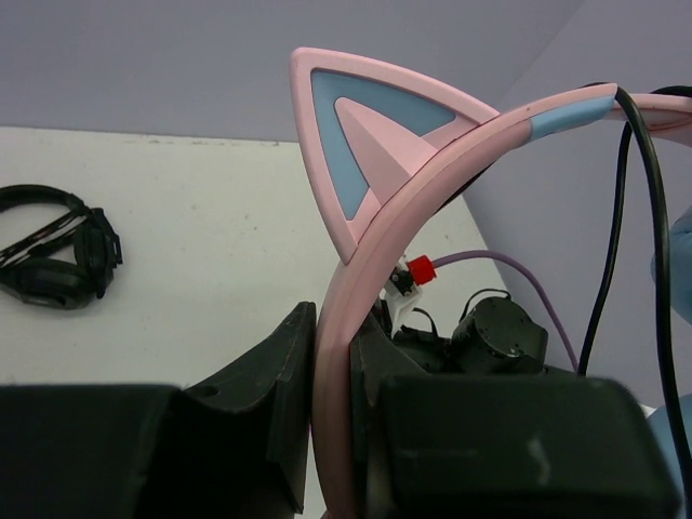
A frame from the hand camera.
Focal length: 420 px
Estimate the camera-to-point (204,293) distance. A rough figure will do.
26 inches
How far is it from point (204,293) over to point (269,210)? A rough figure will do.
8 inches
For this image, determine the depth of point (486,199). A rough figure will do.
41 inches
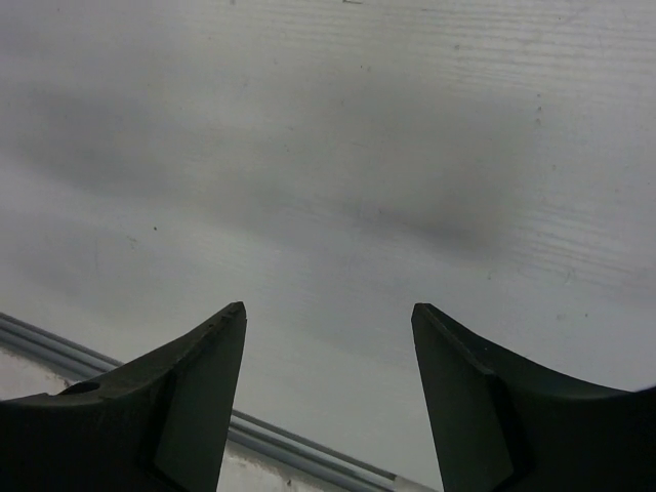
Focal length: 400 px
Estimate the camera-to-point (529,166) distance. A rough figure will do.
7 inches
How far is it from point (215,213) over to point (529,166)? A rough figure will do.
7 inches
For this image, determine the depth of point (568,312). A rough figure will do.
8 inches
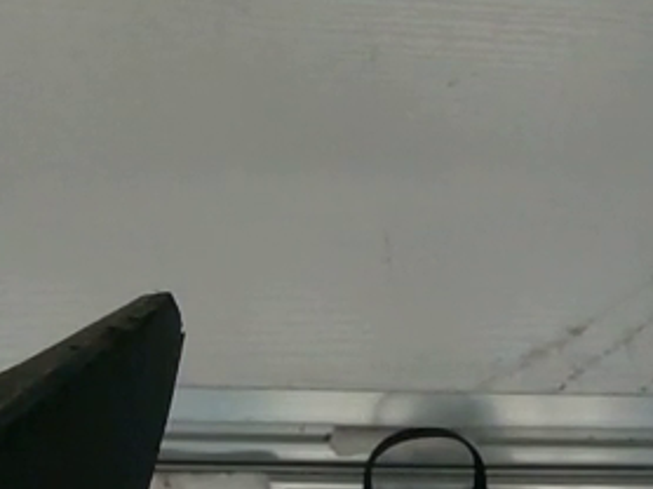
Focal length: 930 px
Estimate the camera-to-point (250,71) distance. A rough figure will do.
17 inches
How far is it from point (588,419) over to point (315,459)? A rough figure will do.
5 inches
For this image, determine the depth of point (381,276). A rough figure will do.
18 inches
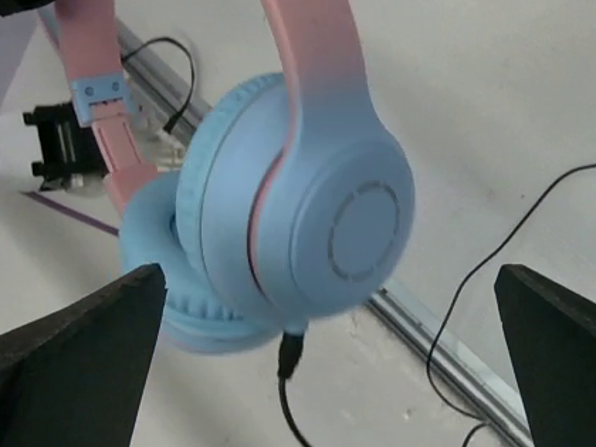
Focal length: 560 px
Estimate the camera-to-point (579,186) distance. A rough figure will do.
17 inches
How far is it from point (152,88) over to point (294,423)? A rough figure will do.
16 inches
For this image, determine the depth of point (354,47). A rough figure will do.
6 inches
